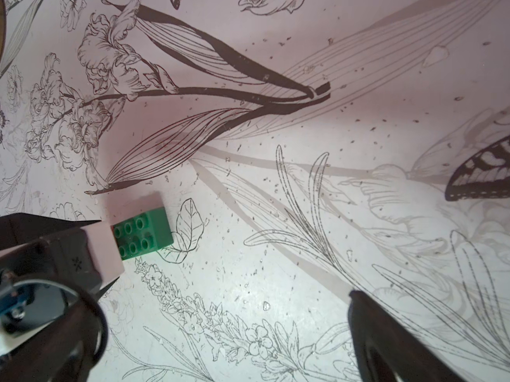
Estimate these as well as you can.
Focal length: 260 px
The long green studded plastic brick near 143,236 is located 0.14 m from the end effector's fingertips.
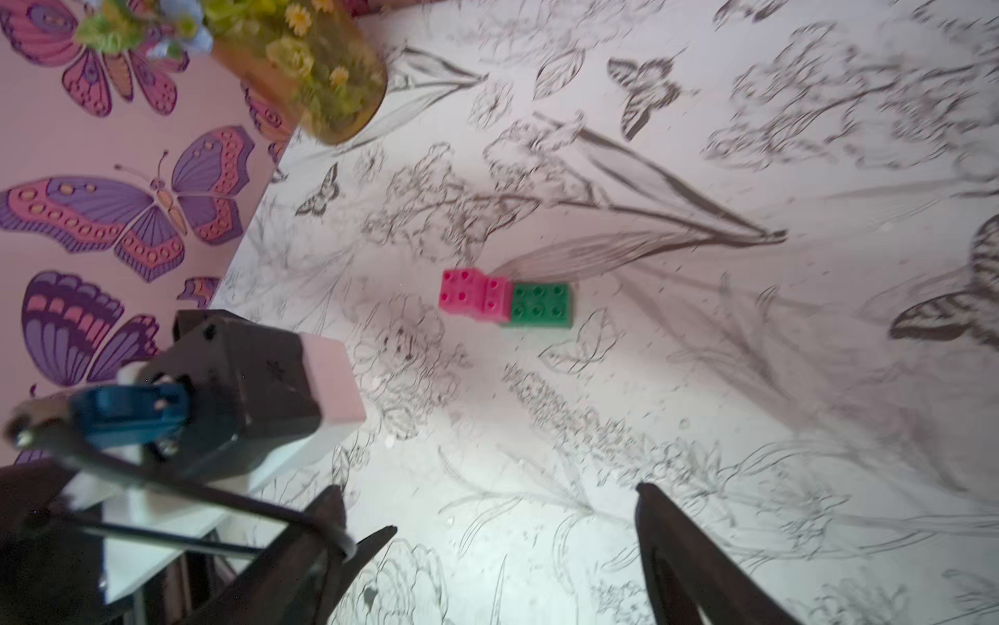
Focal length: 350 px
The green brick near 542,302 is located 0.20 m from the end effector's fingertips.
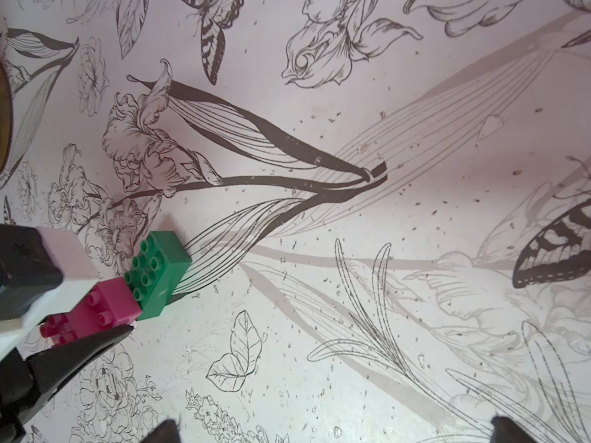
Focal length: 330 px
The green brick near 161,263 is located 0.20 m from the end effector's fingertips.
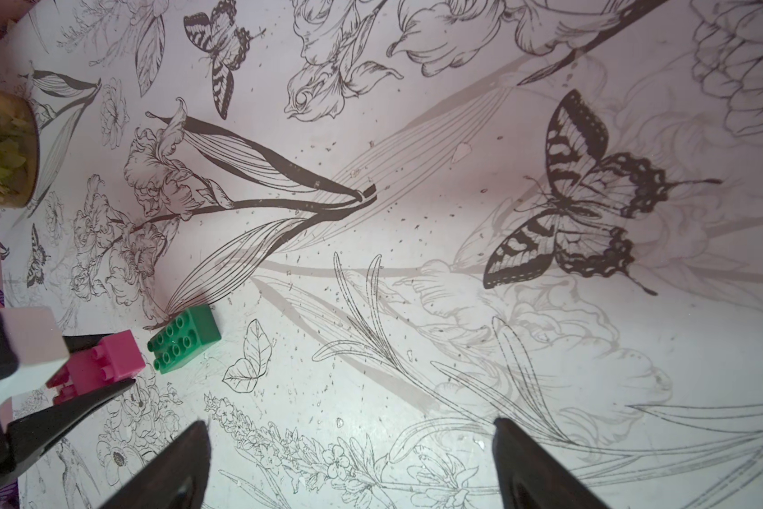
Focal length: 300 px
The green brick near 190,333 is located 0.20 m from the end effector's fingertips.
